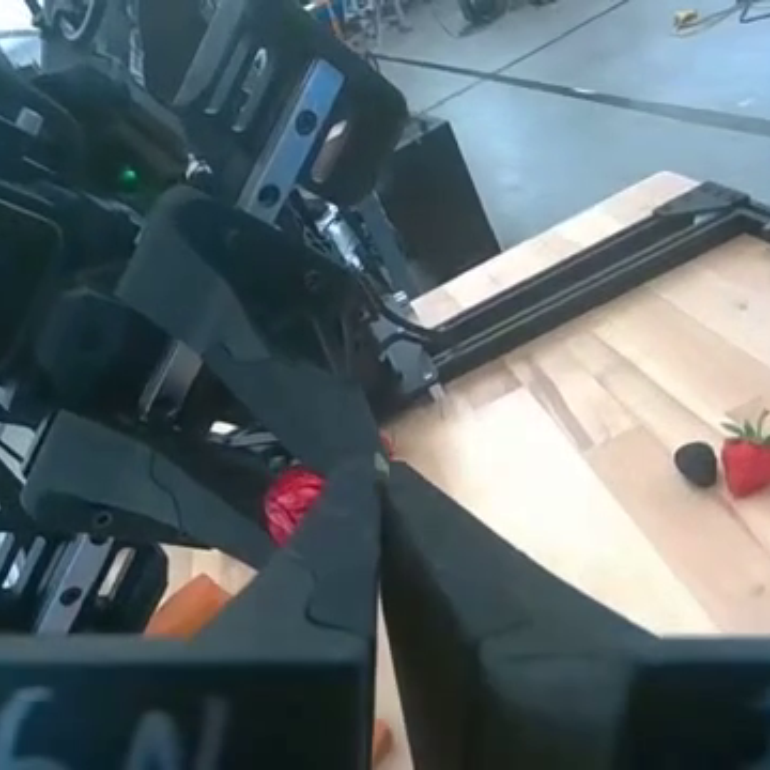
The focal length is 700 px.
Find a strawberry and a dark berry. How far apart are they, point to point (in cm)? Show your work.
Strawberry: pixel (751, 452), depth ≈ 40.4 cm
Dark berry: pixel (694, 458), depth ≈ 43.0 cm
Gap in the image plane ≈ 2.1 cm
Depth gap = 43.0 - 40.4 = 2.6 cm
Total distance = sqrt(gap in the image plane^2 + depth gap^2) = sqrt(2.1^2 + 2.6^2) = 3.3 cm
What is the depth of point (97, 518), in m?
0.181
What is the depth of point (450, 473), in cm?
55.2
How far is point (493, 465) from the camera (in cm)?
53.6
